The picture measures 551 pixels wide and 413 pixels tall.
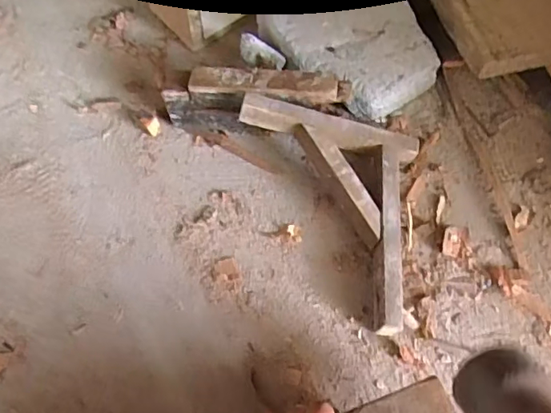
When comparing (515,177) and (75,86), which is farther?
(75,86)

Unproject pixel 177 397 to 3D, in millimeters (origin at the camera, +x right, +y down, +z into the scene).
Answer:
(-93, 181, 515)

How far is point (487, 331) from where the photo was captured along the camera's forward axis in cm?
53.5

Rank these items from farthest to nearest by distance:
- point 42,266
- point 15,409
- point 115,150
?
point 115,150, point 42,266, point 15,409

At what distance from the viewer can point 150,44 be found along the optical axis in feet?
2.35

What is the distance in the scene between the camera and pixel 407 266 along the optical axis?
0.57 meters

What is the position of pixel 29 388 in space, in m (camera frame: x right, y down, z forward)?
(-0.235, 0.174, 0.520)

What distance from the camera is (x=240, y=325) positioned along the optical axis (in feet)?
1.79

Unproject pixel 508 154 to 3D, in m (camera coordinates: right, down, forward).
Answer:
(0.269, -0.059, 0.626)

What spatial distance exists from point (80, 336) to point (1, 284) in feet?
0.35

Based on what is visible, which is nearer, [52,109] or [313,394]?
[313,394]

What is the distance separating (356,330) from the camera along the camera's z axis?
1.772 ft

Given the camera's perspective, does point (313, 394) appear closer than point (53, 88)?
Yes

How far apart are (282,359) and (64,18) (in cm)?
54.8

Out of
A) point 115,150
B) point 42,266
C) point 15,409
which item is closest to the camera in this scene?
point 15,409

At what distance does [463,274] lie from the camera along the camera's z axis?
56.1 cm

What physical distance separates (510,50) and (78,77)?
519 millimetres

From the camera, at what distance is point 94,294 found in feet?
1.85

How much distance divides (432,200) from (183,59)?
362mm

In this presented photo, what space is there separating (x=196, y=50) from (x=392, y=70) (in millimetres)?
260

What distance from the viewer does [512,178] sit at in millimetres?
611

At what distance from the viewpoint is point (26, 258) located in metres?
0.58

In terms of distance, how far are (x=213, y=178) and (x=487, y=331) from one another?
0.34 meters
